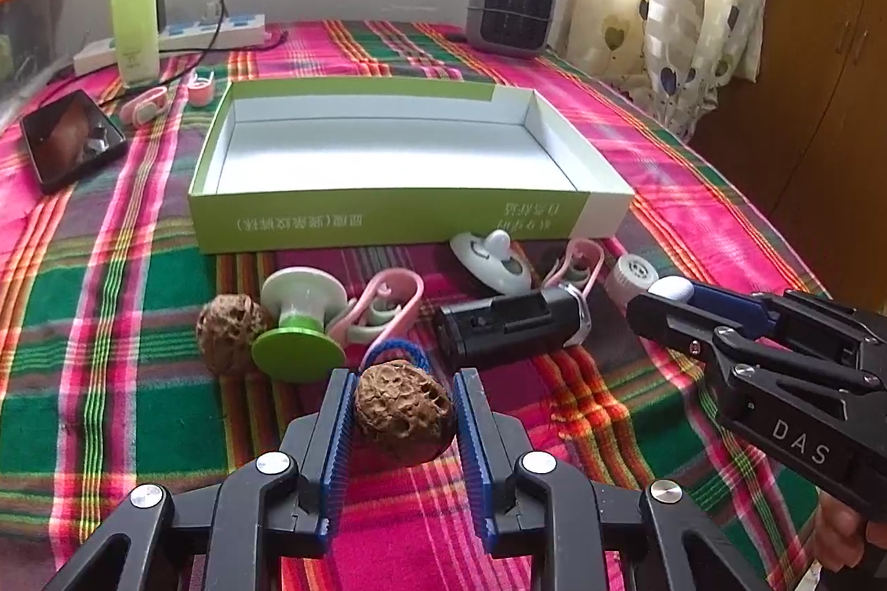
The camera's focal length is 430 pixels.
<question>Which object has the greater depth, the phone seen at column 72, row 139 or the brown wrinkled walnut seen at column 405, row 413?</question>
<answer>Seen from the camera, of the phone seen at column 72, row 139 and the brown wrinkled walnut seen at column 405, row 413 the further one is the phone.</answer>
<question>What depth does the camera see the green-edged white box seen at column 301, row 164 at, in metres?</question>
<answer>The camera sees the green-edged white box seen at column 301, row 164 at a depth of 0.257 metres.</answer>
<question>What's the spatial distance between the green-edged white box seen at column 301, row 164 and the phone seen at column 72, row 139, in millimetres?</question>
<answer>The segment joining the green-edged white box seen at column 301, row 164 and the phone seen at column 72, row 139 has a length of 196 millimetres.</answer>
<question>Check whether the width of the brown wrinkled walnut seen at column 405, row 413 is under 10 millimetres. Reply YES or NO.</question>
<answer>NO.</answer>
